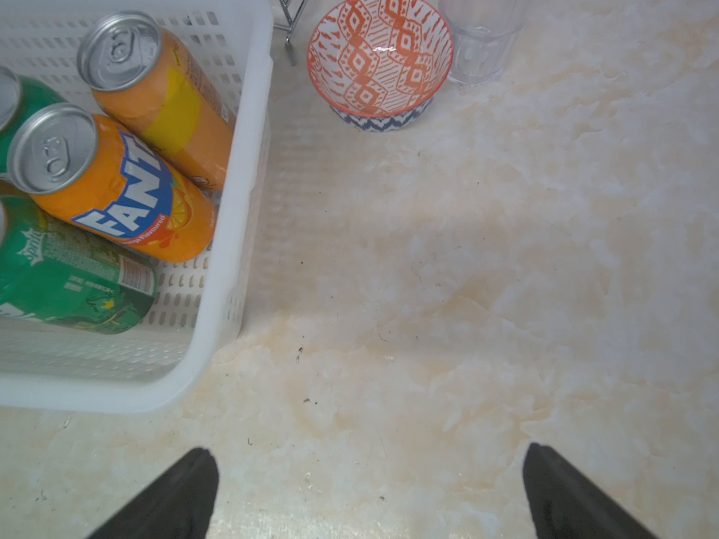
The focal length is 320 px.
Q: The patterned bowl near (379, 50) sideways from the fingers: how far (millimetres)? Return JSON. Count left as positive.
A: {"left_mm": -4}
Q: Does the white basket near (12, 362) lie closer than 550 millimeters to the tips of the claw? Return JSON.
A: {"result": true}
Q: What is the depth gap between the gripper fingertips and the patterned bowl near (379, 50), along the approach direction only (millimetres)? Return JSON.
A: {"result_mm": 286}
